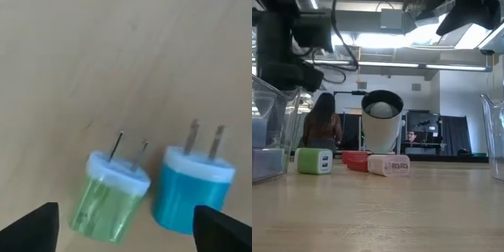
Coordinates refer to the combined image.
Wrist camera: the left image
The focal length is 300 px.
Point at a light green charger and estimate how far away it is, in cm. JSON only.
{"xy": [107, 200], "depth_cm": 13.3}
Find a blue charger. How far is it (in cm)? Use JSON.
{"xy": [194, 191], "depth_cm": 13.2}
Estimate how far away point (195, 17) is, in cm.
14.0
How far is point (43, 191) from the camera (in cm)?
16.3
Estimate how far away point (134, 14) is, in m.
0.140
